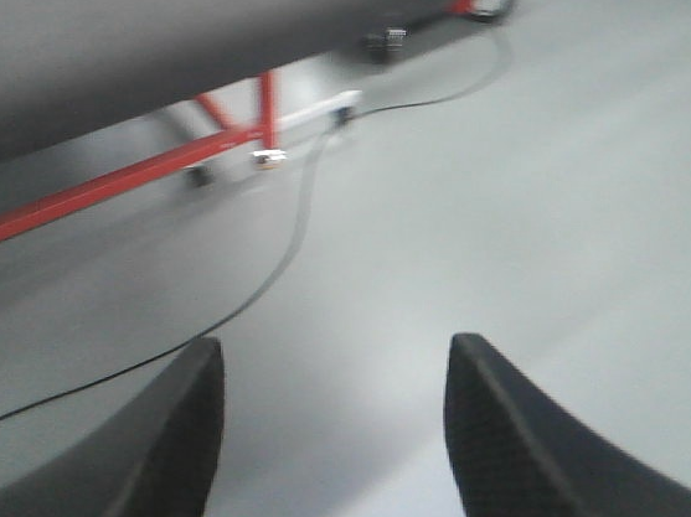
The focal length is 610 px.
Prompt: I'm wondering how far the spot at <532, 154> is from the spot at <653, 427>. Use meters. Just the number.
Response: 0.842

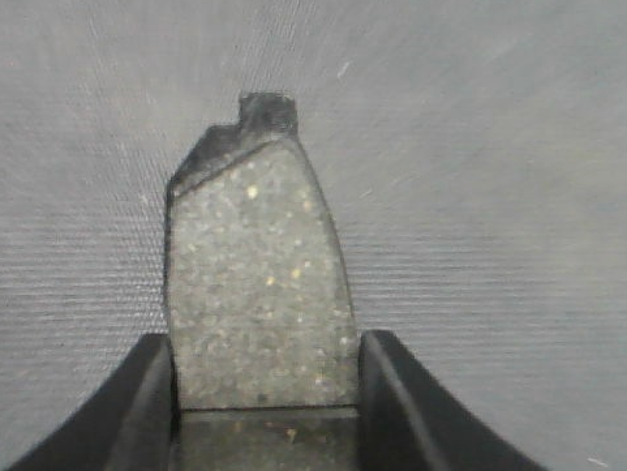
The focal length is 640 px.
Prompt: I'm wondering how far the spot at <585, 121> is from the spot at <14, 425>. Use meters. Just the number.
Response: 0.226

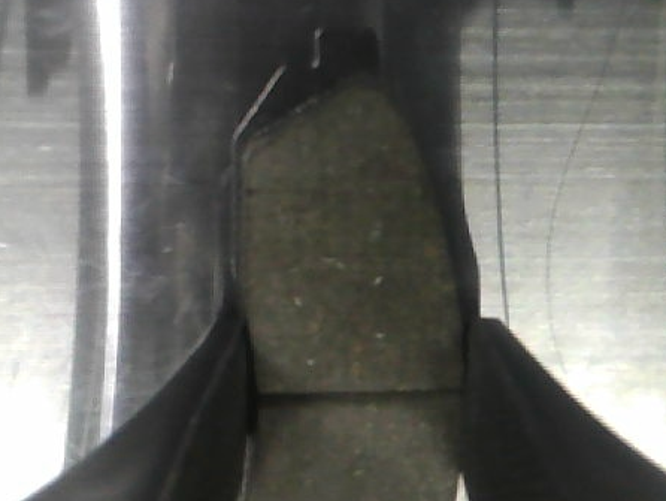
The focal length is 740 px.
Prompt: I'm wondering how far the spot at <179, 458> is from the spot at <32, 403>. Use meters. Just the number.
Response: 0.069

